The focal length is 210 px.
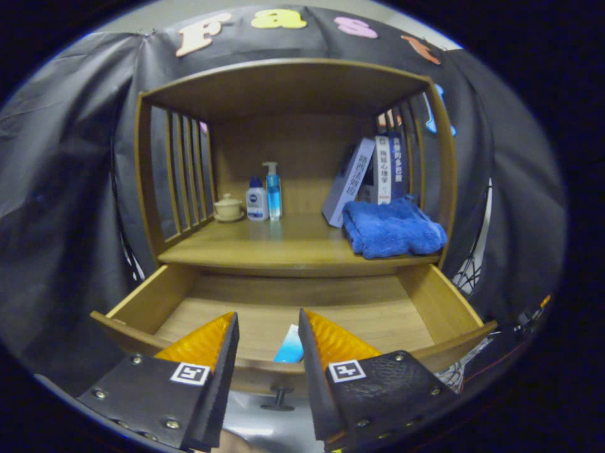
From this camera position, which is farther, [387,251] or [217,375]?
[387,251]

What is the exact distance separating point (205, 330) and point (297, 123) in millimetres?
653

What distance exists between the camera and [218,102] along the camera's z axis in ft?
1.282

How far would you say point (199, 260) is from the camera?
313 mm

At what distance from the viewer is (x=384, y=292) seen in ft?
1.281

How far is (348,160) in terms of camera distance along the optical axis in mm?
515

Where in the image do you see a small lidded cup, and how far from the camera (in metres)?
[228,207], 0.550 metres

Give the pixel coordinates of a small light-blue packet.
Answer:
(290, 345)

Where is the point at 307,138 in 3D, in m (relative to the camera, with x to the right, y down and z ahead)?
(0.024, -0.315, 0.593)

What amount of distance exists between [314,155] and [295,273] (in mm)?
413

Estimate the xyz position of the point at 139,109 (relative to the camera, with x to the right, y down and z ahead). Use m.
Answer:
(-0.296, -0.272, 0.235)

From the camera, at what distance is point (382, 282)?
0.427 meters

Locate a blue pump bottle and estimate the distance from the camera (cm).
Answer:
(273, 191), 57.0 cm

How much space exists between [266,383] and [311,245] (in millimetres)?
285

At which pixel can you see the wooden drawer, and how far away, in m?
(159, 299), 0.277 m

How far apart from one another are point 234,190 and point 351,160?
1.269 feet

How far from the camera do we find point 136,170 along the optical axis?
10.75 inches

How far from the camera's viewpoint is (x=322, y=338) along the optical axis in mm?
103

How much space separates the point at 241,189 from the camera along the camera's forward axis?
64.5 cm

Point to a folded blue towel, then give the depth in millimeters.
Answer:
(393, 228), 314 millimeters

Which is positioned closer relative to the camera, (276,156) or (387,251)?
(387,251)
